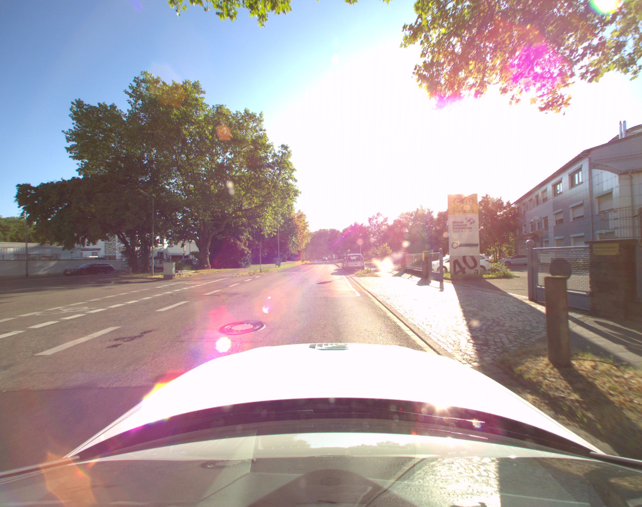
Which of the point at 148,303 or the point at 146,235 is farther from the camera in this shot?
the point at 146,235

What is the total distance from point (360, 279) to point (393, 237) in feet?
129

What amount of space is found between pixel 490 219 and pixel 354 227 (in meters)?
39.7

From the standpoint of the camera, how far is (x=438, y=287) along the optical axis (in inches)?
392

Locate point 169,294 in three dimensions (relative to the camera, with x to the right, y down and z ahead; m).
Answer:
(-6.72, 1.78, 10.32)

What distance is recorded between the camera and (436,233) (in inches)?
1835

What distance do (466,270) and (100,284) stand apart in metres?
23.4

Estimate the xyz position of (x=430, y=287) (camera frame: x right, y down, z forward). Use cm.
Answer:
(446, 146, 1019)

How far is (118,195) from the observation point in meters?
19.5

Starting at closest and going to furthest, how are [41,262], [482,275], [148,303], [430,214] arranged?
[148,303]
[482,275]
[41,262]
[430,214]

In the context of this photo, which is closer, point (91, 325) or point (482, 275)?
point (91, 325)

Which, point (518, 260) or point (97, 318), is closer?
point (97, 318)

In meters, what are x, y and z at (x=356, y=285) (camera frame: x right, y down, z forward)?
(1.57, 1.67, 12.07)

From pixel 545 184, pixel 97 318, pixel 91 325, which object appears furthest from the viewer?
pixel 545 184

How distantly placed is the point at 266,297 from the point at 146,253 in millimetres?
22265

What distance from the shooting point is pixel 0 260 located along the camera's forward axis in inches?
911

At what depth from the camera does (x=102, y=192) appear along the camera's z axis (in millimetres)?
19363

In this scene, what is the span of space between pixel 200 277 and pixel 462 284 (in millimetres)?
18690

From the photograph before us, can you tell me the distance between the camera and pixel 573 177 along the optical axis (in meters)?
25.1

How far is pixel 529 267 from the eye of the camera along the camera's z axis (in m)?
7.15

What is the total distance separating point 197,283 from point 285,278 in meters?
5.48

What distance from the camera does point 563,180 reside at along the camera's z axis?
86.5 ft

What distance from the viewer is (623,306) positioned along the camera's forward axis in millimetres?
4771
